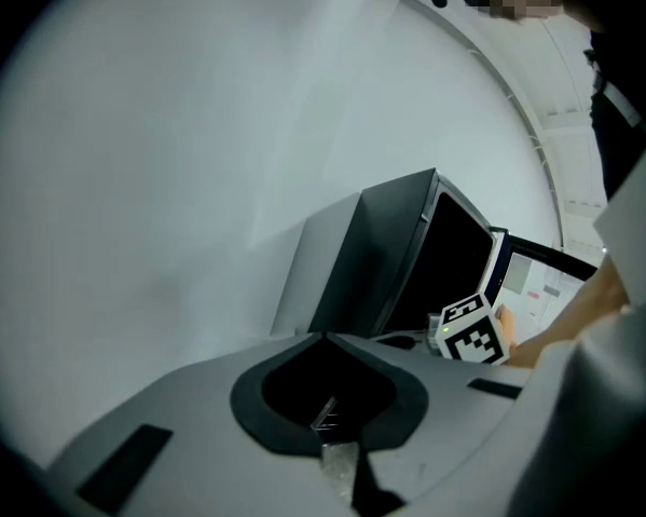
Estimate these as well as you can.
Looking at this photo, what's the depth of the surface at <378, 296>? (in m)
0.350 m
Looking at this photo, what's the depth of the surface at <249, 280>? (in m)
0.534 m
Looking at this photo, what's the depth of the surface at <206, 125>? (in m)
0.363 m
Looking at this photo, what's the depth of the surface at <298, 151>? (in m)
0.461 m
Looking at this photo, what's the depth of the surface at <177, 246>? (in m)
0.443 m
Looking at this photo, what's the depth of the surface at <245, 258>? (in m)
0.513 m
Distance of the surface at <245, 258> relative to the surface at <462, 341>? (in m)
0.561 m
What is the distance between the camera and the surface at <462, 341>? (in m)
0.120 m
